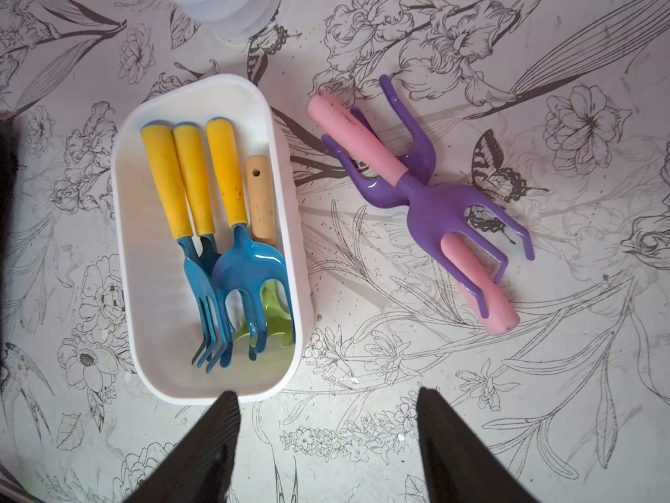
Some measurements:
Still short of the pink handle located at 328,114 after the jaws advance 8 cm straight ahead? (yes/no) Yes.
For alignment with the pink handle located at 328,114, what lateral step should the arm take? Left 0.2 cm.
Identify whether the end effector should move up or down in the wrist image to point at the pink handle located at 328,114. Up.
